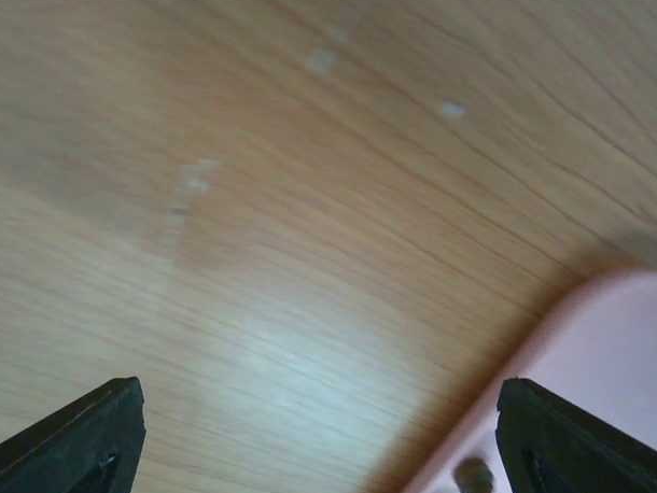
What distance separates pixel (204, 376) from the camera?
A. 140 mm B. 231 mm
A

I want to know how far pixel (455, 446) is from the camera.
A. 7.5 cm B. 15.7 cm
B

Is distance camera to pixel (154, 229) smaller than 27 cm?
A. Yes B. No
A

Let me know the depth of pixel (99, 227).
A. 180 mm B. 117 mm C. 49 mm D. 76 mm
B

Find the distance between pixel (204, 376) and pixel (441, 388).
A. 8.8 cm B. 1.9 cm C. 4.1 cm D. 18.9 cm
A

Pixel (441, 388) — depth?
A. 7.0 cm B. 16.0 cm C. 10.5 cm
B

